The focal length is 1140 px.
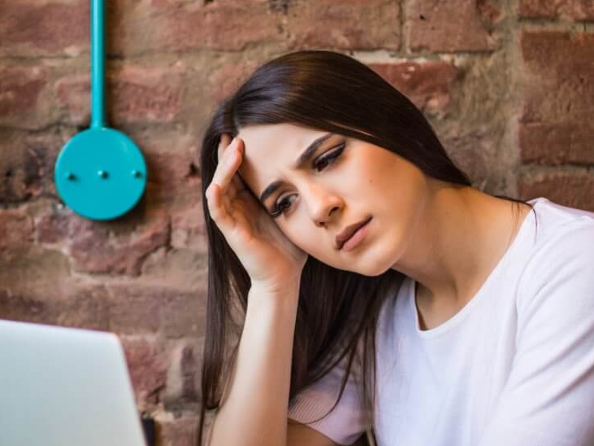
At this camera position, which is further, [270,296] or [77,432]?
[270,296]

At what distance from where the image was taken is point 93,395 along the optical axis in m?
0.87

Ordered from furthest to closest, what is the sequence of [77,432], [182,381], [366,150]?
1. [182,381]
2. [366,150]
3. [77,432]

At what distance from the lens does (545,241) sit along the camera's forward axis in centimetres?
140

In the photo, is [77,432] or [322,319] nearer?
[77,432]

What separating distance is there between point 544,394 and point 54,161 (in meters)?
0.84

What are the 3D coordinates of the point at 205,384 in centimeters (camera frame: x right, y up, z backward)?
(-13, -23, -159)

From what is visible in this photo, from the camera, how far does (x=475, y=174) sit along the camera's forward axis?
5.81 feet

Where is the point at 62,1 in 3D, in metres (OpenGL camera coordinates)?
(-0.35, 0.33, -1.72)

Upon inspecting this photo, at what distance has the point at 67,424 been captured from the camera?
0.91 metres

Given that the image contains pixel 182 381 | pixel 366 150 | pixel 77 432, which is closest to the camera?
pixel 77 432

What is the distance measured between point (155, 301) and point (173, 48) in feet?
1.26

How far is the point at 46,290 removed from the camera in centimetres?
172

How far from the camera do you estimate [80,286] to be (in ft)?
5.66

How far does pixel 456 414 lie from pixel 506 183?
1.42 feet

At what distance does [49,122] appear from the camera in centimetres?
172

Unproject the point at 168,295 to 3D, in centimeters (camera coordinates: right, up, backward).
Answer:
(-20, -11, -175)

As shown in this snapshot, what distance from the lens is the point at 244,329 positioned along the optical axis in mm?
1546

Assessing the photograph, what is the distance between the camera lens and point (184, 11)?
174cm

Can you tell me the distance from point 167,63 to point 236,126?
9.6 inches

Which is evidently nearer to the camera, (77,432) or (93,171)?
(77,432)

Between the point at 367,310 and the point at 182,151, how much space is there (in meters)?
0.37

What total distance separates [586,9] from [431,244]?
1.64 ft
